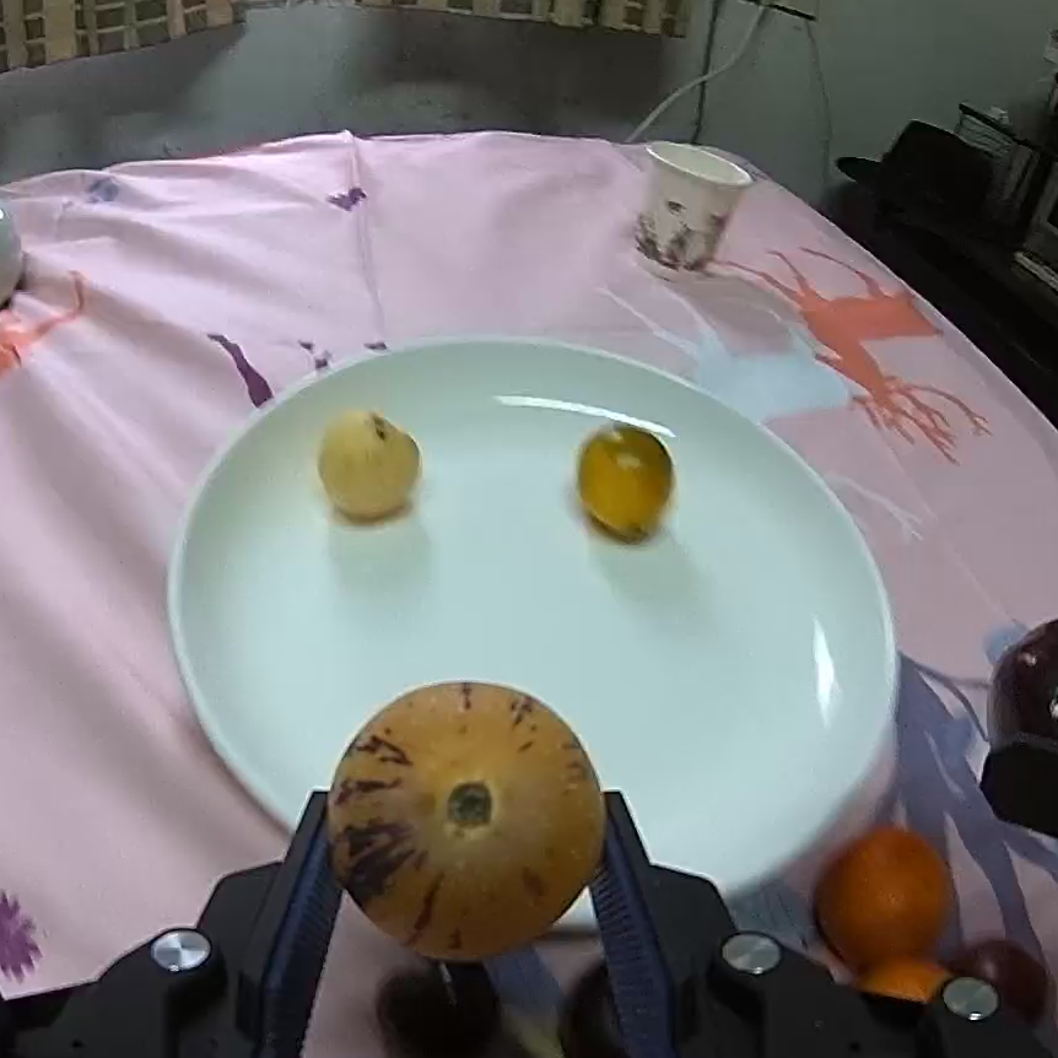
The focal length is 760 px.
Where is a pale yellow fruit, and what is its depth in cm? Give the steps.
Position in the image: (366, 464)
Edges: (369, 410), (369, 524)
Size in pixels = 524 - 410 = 114 px
True size ≈ 4.3 cm
Depth = focal length × true size / size in pixels = 760 × 4.3 / 114 = 28.7 cm
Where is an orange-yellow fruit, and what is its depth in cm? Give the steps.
Position in the image: (625, 478)
Edges: (625, 421), (625, 543)
Size in pixels = 543 - 421 = 122 px
True size ≈ 4.7 cm
Depth = focal length × true size / size in pixels = 760 × 4.7 / 122 = 29.3 cm
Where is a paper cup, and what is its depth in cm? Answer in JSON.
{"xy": [691, 205], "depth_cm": 41.1}
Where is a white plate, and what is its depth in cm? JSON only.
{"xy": [535, 624], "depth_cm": 26.6}
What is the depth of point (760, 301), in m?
0.443
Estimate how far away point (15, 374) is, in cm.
34.4
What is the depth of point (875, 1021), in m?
0.068
